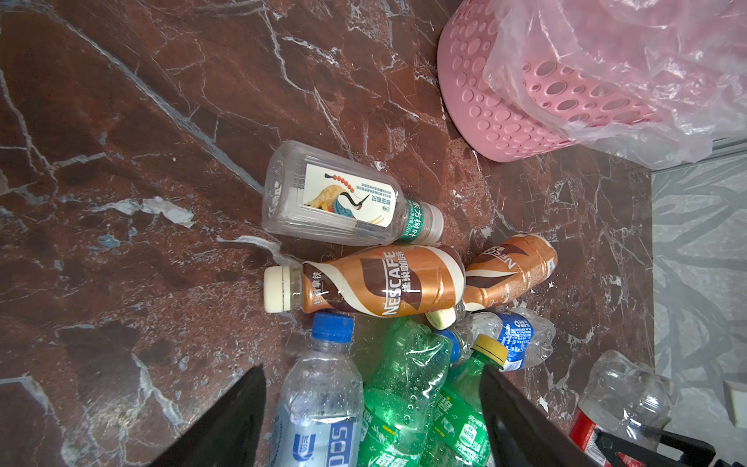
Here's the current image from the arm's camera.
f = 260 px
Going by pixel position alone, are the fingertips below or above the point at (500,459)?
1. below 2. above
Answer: 2
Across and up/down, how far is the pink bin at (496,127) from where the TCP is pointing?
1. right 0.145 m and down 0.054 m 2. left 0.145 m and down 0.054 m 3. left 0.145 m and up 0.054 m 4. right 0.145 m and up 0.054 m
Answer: 4
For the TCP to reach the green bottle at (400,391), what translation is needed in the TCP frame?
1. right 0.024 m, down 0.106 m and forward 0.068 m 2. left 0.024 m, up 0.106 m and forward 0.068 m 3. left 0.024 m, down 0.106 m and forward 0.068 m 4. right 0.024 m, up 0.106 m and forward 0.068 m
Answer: 1
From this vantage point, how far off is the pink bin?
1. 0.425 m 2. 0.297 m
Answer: 2
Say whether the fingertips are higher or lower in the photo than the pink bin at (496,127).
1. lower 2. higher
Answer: 1
